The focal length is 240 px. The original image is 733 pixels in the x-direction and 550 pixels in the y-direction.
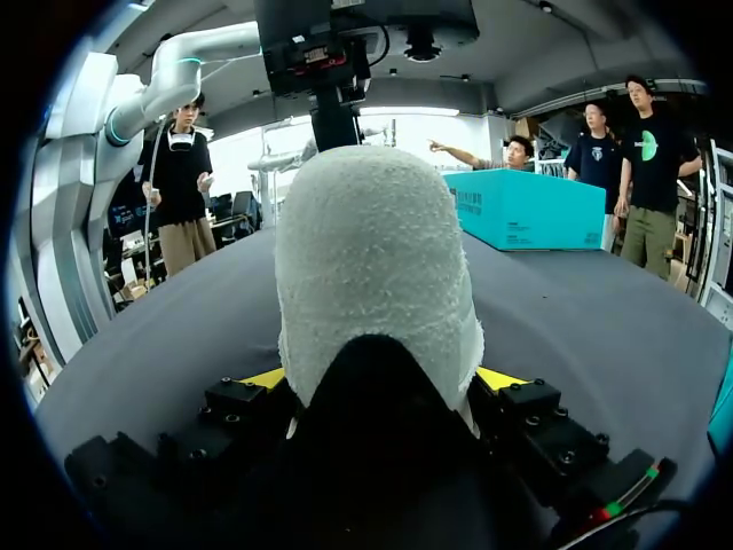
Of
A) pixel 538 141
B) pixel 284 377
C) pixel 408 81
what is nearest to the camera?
pixel 284 377

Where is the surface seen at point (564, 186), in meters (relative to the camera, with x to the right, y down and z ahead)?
(0.331, -0.177, 0.328)

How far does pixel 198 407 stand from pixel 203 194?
1592 mm

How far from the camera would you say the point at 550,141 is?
2.50 meters

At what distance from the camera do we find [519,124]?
3.49 m

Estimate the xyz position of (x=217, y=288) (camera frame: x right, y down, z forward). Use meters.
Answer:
(-0.245, 0.009, 0.290)

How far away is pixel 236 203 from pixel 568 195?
2560 millimetres

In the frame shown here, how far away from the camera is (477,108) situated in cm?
361.2

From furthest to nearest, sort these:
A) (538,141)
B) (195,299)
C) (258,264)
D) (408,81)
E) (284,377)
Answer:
(408,81), (538,141), (258,264), (195,299), (284,377)

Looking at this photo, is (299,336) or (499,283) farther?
(499,283)

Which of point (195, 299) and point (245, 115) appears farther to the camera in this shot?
point (245, 115)

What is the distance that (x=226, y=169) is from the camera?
12.594ft

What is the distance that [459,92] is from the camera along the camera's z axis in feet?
11.47

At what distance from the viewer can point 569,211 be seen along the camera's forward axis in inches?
13.67

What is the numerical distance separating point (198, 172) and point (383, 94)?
13.184 ft

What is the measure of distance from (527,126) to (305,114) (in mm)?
4275

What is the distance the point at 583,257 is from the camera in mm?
337

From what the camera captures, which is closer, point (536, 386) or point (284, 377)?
point (536, 386)

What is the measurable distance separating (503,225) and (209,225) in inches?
64.69

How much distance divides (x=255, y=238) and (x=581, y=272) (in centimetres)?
79.5

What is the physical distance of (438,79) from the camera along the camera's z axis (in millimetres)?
3415

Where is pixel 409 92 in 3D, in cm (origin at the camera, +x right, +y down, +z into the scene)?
(47.3, -364.0, 355.3)

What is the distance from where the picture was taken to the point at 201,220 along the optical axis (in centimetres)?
117.5
